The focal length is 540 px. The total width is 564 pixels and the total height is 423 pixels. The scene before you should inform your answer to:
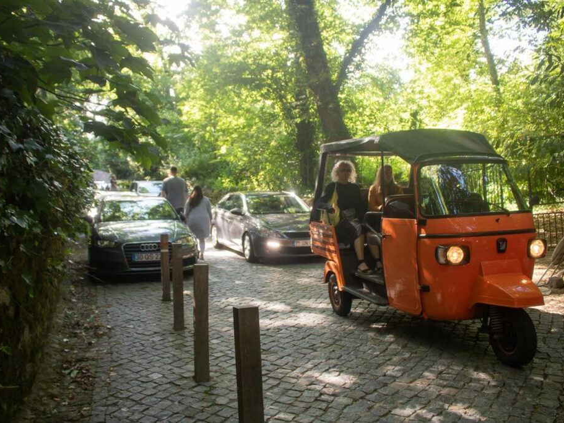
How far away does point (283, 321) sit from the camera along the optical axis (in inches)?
290

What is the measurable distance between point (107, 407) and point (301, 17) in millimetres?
14417

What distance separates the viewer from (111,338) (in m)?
6.75

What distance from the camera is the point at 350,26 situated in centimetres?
1972

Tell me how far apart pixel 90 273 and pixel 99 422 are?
24.1 ft

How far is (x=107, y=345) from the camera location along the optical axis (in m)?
6.44

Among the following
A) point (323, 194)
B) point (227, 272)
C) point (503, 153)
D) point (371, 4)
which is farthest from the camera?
point (371, 4)

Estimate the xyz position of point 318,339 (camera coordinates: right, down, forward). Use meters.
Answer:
(0.44, 1.52, 6.46)

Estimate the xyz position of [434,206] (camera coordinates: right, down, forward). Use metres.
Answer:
(1.60, -0.05, 5.72)

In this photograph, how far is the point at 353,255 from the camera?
7465 mm

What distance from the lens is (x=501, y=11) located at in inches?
395

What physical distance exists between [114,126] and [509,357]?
4161 mm

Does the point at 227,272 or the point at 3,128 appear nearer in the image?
the point at 3,128

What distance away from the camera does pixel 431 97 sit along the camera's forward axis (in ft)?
98.5

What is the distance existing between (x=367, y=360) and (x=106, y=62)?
3.91 meters

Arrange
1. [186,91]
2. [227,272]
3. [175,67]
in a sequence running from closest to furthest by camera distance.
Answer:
[175,67]
[227,272]
[186,91]

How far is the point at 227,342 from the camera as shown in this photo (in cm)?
644

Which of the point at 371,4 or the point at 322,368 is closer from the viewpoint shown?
the point at 322,368

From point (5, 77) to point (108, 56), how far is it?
0.66 meters

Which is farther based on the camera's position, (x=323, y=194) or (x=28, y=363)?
(x=323, y=194)

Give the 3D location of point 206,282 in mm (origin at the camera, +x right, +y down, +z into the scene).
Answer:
(-767, 722, 5469)

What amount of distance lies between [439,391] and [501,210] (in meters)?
2.19

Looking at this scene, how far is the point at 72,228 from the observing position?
6.46 m
